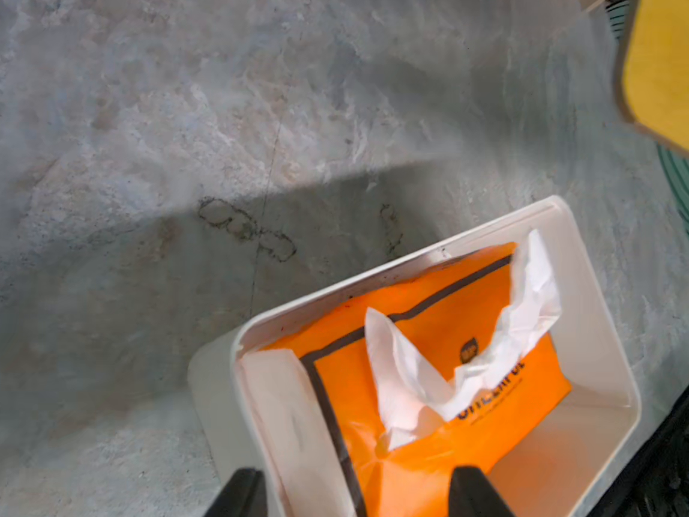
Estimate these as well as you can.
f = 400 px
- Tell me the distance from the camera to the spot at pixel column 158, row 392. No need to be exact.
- Approximately 19 cm
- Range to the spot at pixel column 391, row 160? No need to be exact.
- Approximately 30 cm
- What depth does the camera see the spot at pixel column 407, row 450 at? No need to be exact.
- Approximately 16 cm
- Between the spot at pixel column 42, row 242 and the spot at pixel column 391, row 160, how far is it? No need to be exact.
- Approximately 21 cm
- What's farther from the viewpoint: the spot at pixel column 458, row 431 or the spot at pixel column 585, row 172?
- The spot at pixel column 585, row 172
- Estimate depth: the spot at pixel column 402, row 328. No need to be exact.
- Approximately 17 cm
